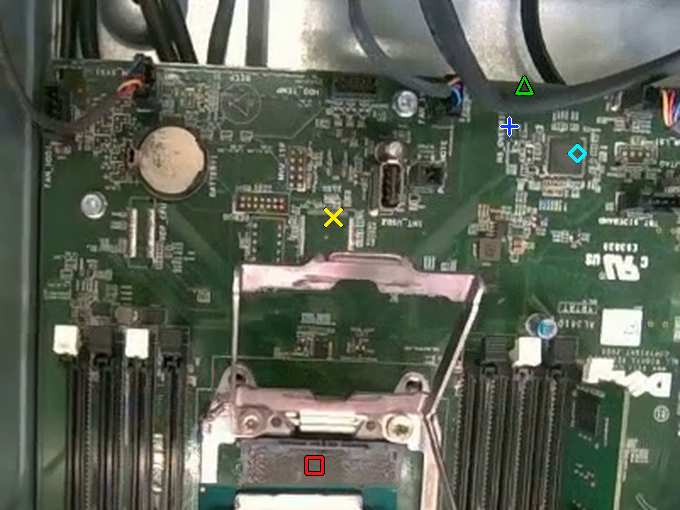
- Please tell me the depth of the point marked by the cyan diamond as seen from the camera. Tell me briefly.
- 22.5 centimeters from the camera.
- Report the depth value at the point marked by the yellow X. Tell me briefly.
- Estimated at 21.4 centimeters.
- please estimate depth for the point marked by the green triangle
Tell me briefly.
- Depth: 22.2 centimeters.
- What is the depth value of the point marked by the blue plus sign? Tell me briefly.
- Roughly 22.2 centimeters from the viewpoint.
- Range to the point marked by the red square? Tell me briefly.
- 20.7 centimeters or so.
